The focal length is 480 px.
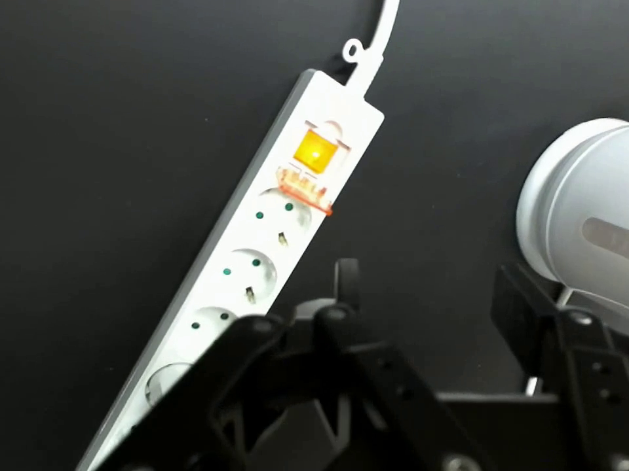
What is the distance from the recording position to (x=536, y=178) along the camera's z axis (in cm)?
35.3

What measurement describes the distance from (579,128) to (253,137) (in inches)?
9.63

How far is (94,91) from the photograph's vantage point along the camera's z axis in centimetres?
27.8

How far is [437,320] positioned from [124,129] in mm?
268

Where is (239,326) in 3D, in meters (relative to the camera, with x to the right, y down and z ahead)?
(-0.018, 0.022, 0.119)

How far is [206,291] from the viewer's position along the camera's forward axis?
29.8 centimetres

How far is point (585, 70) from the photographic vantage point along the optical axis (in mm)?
344

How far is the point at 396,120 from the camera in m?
0.324

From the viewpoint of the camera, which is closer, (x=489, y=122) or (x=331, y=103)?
(x=331, y=103)

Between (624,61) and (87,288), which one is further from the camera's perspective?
(624,61)

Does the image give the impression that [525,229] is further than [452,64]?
Yes

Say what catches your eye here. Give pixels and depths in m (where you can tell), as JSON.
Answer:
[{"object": "extension cable", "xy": [220, 284]}, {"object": "switch", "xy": [316, 151], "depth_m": 0.278}, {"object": "black bench", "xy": [53, 196], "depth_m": 0.291}]

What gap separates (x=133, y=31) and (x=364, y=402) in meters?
0.256

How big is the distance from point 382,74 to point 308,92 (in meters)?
0.069

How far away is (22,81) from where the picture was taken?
26.9cm

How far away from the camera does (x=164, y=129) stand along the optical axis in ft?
0.959

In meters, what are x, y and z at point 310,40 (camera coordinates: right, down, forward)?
(-0.002, -0.119, 0.295)

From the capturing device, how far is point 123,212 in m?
0.303
